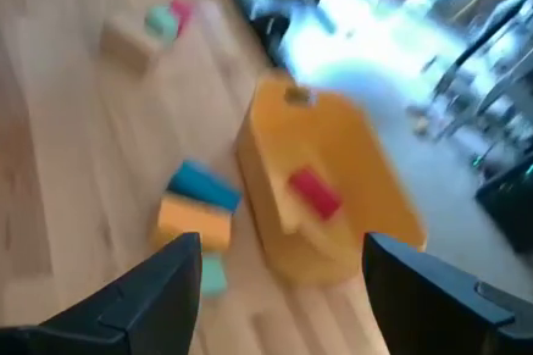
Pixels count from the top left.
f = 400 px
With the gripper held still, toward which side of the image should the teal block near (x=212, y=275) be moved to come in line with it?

right

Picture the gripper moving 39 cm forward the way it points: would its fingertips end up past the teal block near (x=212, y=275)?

yes

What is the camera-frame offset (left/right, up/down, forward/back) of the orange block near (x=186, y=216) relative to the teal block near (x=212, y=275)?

2.1 cm left, 4.5 cm up, 0.3 cm forward

